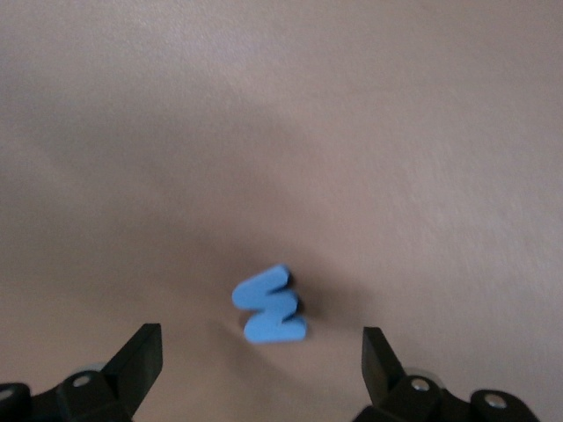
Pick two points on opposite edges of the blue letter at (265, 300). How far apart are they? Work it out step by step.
Actual span ≈ 3.6 cm
Edges: (257, 275), (279, 341)
Span in pixels = sqrt((279 - 257)^2 + (341 - 275)^2) = 70 px
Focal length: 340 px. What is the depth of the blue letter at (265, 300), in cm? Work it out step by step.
Depth = focal length * actual span / span in pixels = 340 * 3.6 / 70 = 17.5 cm
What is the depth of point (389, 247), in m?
0.169
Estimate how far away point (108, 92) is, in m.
0.176
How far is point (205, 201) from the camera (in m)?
0.177
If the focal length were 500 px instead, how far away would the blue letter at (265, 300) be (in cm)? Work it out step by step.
Depth = focal length * actual span / span in pixels = 500 * 3.6 / 70 = 25.7 cm
